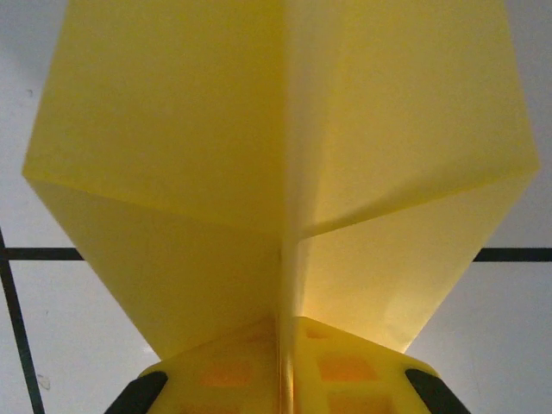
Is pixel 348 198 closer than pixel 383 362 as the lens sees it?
No

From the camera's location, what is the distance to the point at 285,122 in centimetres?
8.4

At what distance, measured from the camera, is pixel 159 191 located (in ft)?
0.295

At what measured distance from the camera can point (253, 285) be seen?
0.095 meters

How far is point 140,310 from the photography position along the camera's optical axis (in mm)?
100

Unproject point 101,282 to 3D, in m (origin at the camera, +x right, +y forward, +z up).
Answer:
(-0.051, 0.099, -0.021)

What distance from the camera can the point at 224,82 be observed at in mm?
82

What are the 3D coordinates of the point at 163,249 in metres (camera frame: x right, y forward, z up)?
(-0.031, 0.094, -0.011)

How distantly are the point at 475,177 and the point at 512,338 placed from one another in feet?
0.162

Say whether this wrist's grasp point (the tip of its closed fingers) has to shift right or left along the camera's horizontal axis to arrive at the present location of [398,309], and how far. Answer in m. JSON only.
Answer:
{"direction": "right", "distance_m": 0.033}

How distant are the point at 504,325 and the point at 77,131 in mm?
127

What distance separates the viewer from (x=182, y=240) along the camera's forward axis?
93 millimetres

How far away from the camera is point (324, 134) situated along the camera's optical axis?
84 millimetres

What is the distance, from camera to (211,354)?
72mm

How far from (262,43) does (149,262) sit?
65 mm

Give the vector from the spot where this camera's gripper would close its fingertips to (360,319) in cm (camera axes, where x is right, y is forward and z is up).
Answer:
(2.2, 0.4, 0.3)

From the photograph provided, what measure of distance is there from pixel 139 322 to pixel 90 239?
1.11 inches

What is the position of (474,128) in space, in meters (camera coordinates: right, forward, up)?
(0.048, 0.081, 0.020)

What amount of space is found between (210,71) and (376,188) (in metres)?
0.050

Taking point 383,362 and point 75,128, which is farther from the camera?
point 75,128

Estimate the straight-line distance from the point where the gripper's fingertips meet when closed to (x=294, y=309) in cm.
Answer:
0.8

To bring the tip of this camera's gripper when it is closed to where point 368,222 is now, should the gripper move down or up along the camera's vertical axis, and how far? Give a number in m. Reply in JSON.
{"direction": "up", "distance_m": 0.031}

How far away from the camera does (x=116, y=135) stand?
0.087 m

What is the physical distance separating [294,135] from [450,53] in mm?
40

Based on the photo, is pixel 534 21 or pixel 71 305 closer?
pixel 534 21
